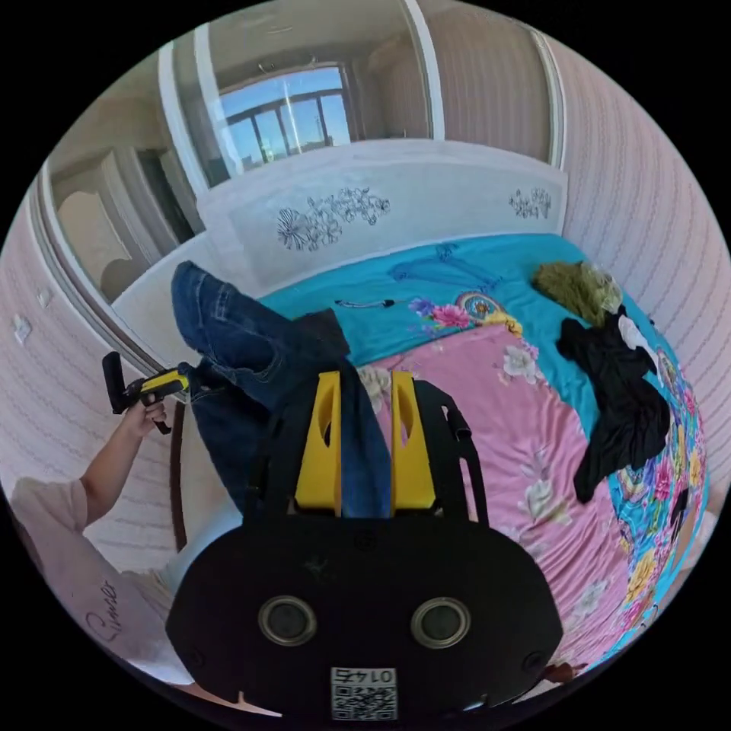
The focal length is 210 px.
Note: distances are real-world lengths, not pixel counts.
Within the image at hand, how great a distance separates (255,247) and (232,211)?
0.563ft

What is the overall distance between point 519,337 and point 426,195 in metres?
0.67

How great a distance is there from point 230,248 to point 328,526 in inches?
37.38

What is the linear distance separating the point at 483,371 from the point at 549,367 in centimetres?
20.9

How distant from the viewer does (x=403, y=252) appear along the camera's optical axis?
0.82m

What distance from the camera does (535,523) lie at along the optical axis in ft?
0.91

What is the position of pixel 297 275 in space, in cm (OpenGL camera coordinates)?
(-28.8, 39.5, -79.2)

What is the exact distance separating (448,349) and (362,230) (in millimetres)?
584

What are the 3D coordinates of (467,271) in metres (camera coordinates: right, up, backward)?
(0.390, 0.398, -0.737)

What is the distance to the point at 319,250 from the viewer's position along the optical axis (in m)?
0.75

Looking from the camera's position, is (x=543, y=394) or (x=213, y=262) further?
(x=213, y=262)

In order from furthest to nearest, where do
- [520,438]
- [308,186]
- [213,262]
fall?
[213,262] → [308,186] → [520,438]

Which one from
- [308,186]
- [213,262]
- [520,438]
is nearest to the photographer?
[520,438]

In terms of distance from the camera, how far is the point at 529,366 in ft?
1.52

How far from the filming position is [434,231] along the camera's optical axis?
812 mm

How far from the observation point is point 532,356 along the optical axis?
18.80 inches

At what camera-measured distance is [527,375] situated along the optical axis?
0.45 meters

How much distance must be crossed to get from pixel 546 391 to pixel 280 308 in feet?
2.88

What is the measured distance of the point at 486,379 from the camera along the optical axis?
463 millimetres

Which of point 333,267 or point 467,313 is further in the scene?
point 333,267

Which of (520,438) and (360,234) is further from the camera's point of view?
(360,234)

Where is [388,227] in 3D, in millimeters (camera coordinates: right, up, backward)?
(84, 589, -753)

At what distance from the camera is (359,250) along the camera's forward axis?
0.79 metres
